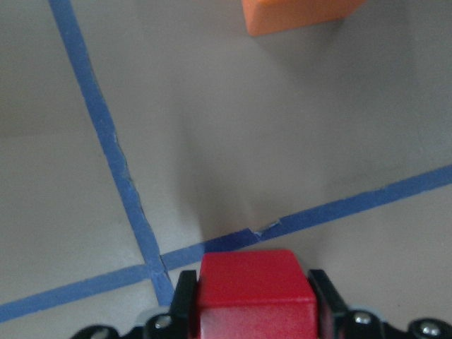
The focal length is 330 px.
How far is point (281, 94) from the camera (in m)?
0.164
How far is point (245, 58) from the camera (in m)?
0.161
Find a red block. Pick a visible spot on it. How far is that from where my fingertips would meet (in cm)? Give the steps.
Where the fingertips would meet: pixel (251, 287), depth ~ 16.0 cm
Red block: pixel (256, 294), depth ~ 13.1 cm
Ahead = object depth - fingertip depth = 13.1 - 16.0 = -2.9 cm
Right of the fingertips ~ 0.0 cm
Down from the fingertips ~ -0.8 cm
Distance = sqrt(ahead**2 + right**2 + down**2) = sqrt((-2.9)**2 + 0.0**2 + (-0.8)**2) = 3.0 cm
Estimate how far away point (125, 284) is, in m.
0.178
